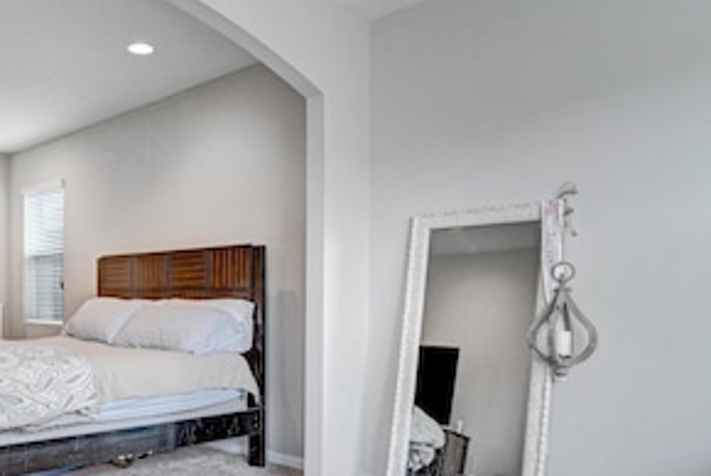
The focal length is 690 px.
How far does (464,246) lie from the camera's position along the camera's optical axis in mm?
3690

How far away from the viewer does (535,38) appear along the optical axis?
3604 mm

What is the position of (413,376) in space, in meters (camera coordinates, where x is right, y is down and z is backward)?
(0.29, 0.75, -3.70)

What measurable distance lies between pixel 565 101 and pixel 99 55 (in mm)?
2791

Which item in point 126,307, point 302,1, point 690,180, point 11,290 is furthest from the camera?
point 11,290

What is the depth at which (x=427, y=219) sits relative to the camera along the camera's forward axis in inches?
150

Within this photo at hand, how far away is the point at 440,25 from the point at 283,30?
84cm

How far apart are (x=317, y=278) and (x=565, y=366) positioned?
4.30 feet

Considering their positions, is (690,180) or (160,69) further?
(160,69)

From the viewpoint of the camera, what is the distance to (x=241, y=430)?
163 inches

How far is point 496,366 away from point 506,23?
5.43ft

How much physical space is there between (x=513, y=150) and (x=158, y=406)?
225 centimetres

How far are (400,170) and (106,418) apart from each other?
2.09m

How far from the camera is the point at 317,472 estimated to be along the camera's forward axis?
12.0 feet

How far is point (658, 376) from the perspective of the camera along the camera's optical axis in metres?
3.11

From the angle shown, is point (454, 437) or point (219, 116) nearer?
point (454, 437)

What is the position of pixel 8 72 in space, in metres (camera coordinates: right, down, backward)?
(-2.39, -1.13, -4.60)

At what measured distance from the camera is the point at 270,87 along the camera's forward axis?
4.66 m

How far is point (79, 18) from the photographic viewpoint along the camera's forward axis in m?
3.87

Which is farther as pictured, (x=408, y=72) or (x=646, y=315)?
(x=408, y=72)

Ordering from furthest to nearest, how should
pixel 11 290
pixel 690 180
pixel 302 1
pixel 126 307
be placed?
pixel 11 290, pixel 126 307, pixel 302 1, pixel 690 180

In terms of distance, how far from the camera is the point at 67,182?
6197 millimetres

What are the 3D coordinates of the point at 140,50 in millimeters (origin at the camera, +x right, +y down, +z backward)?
(-1372, -1165, -4395)
